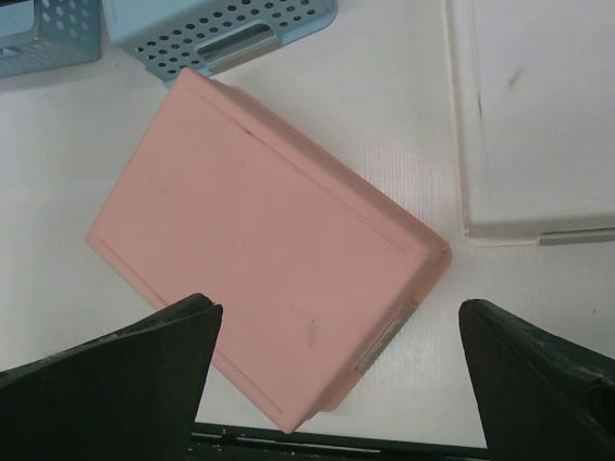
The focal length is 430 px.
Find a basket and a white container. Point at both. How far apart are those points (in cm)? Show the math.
Basket: at (210, 35), depth ≈ 39.9 cm
White container: at (576, 88), depth ≈ 28.0 cm
Difference in the image plane ≈ 29.6 cm
Depth difference = 39.9 - 28.0 = 11.9 cm
Distance = sqrt(difference in the image plane^2 + depth difference^2) = sqrt(29.6^2 + 11.9^2) = 31.9 cm
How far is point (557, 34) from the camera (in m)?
0.28
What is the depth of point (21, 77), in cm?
52.4
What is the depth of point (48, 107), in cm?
51.2
